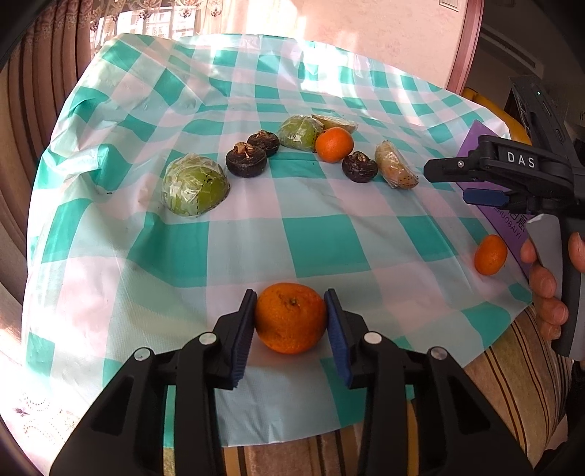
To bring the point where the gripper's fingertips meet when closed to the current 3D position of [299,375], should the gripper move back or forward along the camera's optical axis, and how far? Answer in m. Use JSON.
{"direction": "back", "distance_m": 0.031}

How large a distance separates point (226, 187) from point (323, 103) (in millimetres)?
411

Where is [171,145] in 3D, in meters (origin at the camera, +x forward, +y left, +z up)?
(0.218, 0.139, 0.110)

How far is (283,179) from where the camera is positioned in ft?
0.696

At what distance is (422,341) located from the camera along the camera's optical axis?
11.9 centimetres

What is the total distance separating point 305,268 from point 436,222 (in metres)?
0.165

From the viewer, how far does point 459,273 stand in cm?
16.3

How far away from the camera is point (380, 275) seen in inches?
5.97

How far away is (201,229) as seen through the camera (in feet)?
0.516

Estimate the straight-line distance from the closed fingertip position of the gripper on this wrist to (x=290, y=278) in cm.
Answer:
1.5

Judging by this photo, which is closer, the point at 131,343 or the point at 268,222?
the point at 131,343

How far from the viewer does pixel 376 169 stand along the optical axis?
0.223 m

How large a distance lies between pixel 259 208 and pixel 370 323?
0.119m

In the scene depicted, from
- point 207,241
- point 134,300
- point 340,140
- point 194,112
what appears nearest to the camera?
point 134,300

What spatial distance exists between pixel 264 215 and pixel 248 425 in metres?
0.145

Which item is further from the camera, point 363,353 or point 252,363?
point 252,363

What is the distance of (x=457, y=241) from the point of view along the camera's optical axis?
0.195m

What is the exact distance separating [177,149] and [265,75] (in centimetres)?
38.9

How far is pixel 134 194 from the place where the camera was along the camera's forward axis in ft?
0.514

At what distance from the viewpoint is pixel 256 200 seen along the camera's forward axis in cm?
18.6

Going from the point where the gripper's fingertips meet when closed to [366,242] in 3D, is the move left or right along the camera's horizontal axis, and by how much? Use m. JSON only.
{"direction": "right", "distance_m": 0.059}

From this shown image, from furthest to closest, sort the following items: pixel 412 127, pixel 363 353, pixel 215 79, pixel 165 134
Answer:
1. pixel 412 127
2. pixel 215 79
3. pixel 165 134
4. pixel 363 353

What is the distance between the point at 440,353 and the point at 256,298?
0.286 feet

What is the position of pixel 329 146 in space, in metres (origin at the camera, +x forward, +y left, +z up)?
(0.224, -0.041, 0.100)

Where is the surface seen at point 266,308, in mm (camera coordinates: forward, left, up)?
(98, 11, -30)

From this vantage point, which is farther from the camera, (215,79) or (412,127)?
(412,127)

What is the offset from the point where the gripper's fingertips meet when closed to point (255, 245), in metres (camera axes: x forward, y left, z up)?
(0.024, 0.025, 0.032)
